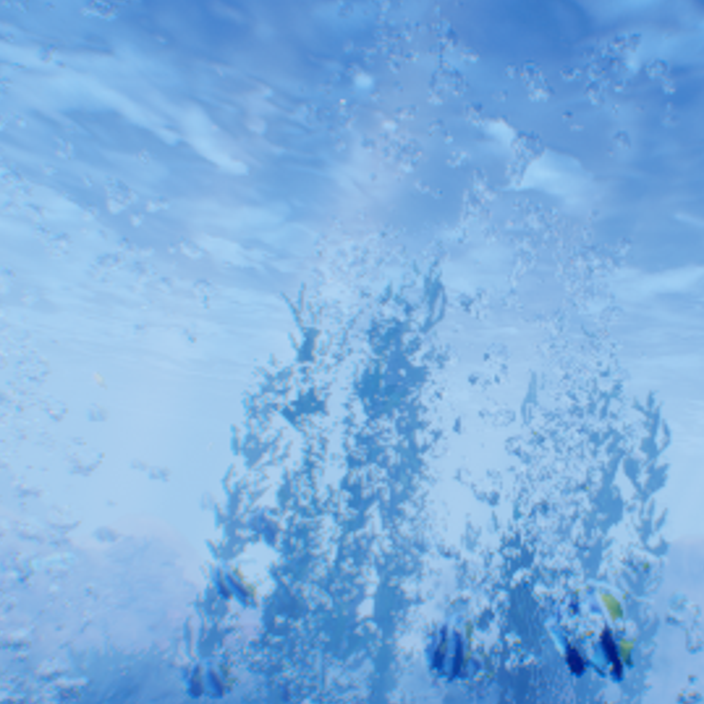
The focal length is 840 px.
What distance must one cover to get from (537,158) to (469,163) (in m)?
1.63

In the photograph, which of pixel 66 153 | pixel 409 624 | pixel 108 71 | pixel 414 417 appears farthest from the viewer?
pixel 409 624

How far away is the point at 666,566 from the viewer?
2584cm

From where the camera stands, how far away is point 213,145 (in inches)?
804

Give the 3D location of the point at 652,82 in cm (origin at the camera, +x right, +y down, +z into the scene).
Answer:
(530, -471, 1402)

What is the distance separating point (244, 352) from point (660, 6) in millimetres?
36867

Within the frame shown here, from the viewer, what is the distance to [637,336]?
102 feet

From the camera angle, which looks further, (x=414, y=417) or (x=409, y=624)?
(x=409, y=624)

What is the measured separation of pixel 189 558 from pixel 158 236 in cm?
1265

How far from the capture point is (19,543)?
2803cm

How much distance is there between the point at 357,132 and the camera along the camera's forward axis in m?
18.3

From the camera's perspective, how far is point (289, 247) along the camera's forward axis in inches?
1071

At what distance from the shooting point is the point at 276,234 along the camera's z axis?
2612cm

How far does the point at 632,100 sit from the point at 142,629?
67.1 feet

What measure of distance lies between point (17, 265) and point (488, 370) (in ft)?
68.6

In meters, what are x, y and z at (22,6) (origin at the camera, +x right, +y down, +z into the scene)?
(-5.33, -5.85, 16.11)

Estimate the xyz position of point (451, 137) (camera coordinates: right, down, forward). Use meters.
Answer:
(2.22, -4.47, 17.63)

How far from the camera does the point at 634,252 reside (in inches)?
875

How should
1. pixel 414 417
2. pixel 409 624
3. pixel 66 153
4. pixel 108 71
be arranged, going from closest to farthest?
pixel 414 417 → pixel 108 71 → pixel 66 153 → pixel 409 624

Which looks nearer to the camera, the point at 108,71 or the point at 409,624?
the point at 108,71

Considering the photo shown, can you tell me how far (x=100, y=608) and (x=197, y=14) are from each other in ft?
58.0

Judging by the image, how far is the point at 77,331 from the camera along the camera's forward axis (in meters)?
48.0
